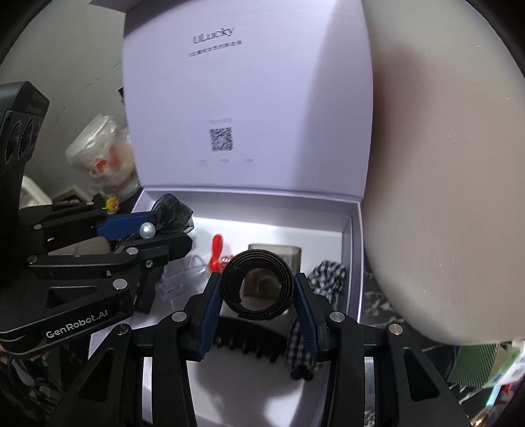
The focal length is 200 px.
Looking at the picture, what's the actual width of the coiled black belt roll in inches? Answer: About 1.6 inches.
